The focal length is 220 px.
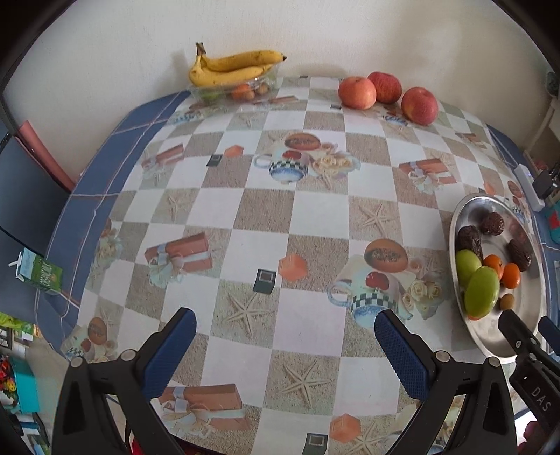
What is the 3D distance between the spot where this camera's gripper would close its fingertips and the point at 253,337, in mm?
85

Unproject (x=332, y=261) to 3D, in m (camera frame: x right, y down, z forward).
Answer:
(0.050, 0.015, 0.216)

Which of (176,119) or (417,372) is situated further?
(176,119)

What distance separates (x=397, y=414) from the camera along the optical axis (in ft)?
0.456

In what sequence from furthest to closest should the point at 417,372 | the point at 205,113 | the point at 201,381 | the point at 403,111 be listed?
the point at 205,113
the point at 403,111
the point at 201,381
the point at 417,372

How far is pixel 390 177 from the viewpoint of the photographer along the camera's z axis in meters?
0.252

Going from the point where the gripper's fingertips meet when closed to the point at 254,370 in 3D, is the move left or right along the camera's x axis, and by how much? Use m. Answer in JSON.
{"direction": "left", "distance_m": 0.027}

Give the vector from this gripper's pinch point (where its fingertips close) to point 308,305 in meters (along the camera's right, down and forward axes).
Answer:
(0.024, 0.022, 0.068)

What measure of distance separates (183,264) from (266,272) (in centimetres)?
9.8

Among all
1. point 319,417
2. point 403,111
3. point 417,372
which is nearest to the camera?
point 417,372

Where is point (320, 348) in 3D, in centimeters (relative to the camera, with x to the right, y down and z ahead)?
(3.4, 9.5, 18.2)

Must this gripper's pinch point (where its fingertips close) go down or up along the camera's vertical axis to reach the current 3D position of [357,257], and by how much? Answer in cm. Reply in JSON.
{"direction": "up", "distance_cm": 2.4}

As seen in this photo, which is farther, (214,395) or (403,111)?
(403,111)

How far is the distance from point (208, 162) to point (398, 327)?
30.8cm

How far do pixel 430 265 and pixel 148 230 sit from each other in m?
0.358

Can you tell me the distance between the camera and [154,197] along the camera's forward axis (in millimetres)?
276

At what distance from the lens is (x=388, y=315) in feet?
0.315

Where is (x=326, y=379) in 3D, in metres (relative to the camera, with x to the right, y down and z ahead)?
(0.040, 0.122, 0.169)

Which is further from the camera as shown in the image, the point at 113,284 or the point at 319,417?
the point at 113,284

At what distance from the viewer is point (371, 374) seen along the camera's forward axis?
0.542ft

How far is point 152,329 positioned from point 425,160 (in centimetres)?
43.3

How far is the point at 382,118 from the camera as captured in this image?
30.5 centimetres

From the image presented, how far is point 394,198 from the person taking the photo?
0.241 meters

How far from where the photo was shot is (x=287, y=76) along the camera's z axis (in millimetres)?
398

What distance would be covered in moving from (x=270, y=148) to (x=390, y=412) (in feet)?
1.165

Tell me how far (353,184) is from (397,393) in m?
0.244

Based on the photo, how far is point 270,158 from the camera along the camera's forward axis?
0.918 feet
